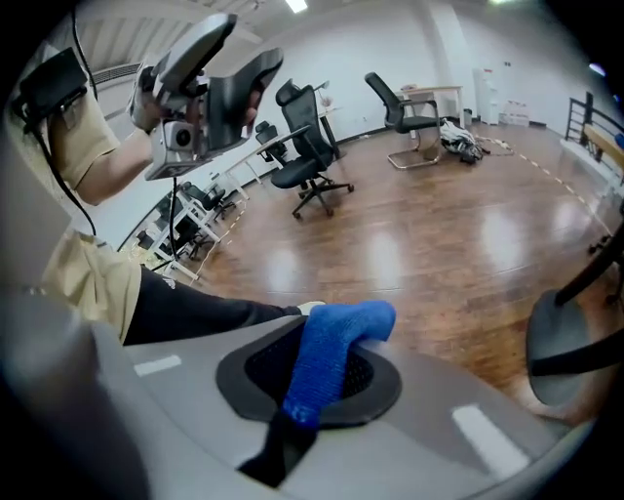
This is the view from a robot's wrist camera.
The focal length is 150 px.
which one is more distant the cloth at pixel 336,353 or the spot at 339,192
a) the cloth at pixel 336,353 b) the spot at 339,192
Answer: b
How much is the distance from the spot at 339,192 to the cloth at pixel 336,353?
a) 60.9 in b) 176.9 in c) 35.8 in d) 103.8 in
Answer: a
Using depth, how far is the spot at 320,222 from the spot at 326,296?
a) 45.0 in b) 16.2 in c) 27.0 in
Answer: c
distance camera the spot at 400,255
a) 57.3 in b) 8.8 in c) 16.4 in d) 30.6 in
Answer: d
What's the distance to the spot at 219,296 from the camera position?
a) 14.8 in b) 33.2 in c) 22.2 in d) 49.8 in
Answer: d
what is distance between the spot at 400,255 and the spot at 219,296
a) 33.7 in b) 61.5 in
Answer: b
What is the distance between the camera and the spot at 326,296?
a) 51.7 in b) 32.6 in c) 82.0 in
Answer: b
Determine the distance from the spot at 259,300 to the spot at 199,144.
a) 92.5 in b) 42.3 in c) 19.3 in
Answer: b
